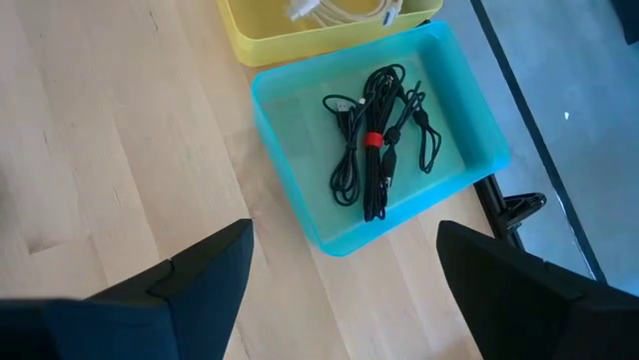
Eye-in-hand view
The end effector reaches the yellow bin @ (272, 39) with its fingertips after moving 5.6 centimetres left, 7.2 centimetres up and 24.1 centimetres forward.
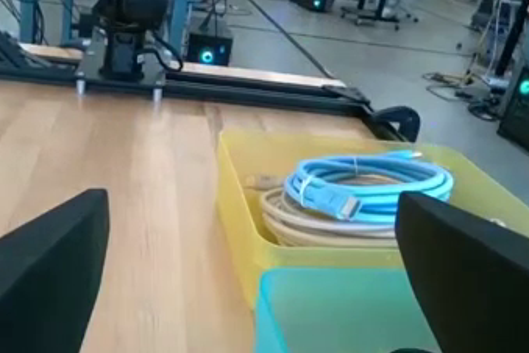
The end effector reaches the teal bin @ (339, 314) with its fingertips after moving 6.9 centimetres right, 16.5 centimetres down and 15.9 centimetres forward.
